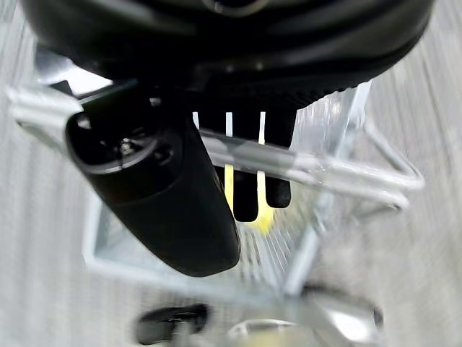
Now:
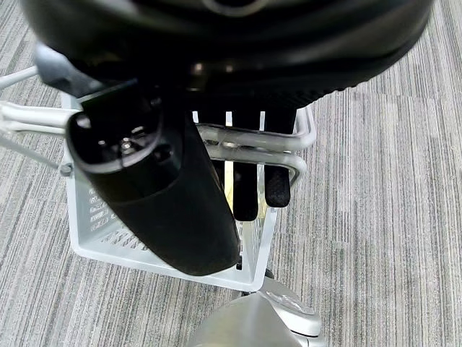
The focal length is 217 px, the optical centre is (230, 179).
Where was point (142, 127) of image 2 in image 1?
on the gripper
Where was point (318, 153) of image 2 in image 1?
hidden
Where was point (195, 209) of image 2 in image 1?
on the gripper
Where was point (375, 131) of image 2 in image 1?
hidden
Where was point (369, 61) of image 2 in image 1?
on the gripper
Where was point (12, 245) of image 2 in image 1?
out of view
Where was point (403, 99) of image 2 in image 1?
hidden
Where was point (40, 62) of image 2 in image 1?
on the gripper
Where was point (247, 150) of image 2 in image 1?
moved
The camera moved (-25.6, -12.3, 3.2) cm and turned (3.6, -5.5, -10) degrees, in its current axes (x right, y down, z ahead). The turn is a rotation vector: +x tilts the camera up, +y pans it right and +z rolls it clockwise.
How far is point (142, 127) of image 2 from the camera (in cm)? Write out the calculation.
In image 1: it moves with the camera, so can't triangulate
Depth ≈ 5.6 cm
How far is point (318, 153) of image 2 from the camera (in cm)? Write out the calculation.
In image 1: hidden, so can't triangulate
Depth ≈ 68.0 cm
